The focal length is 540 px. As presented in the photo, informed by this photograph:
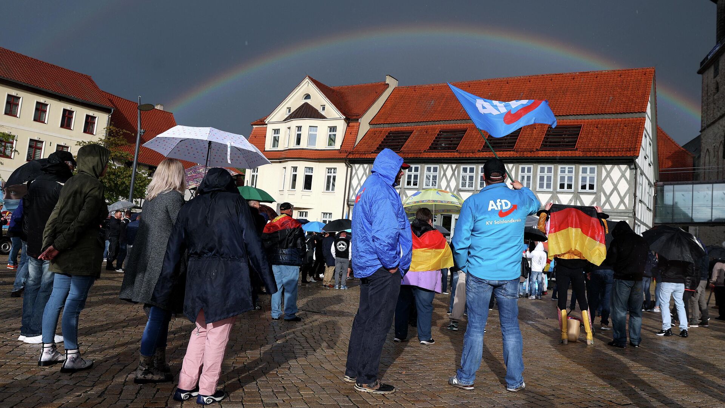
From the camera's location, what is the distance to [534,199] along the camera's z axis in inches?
211

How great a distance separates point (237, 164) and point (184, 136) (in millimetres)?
1391

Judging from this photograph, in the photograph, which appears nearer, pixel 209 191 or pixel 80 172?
pixel 209 191

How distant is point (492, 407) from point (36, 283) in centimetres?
496

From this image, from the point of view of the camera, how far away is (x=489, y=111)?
943cm

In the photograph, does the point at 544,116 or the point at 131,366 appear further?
the point at 544,116

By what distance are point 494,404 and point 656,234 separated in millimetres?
7398

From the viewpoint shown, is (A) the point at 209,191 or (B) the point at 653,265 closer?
(A) the point at 209,191

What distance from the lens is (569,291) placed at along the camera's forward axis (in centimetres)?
2338

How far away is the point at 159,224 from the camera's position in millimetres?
4762

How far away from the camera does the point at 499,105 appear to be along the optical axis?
31.6ft

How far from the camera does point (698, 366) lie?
7184 millimetres

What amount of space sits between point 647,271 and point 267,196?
8.13 meters

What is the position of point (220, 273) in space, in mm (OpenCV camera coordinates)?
(-1083, 531, 4133)

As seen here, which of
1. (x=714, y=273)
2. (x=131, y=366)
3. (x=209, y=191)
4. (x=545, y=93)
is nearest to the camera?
(x=209, y=191)

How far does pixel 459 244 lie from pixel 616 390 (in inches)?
87.1

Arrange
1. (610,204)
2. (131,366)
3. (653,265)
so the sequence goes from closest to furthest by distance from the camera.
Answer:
(131,366) < (653,265) < (610,204)

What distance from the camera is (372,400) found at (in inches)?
178

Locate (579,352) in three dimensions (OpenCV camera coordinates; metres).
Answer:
(3.10, 2.11, 7.73)

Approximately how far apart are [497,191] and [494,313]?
24.8ft

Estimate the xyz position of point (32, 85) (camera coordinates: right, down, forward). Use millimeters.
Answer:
(-24750, -8873, 40656)

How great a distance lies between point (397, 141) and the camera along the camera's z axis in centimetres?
3619

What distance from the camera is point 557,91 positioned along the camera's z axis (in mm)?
34375
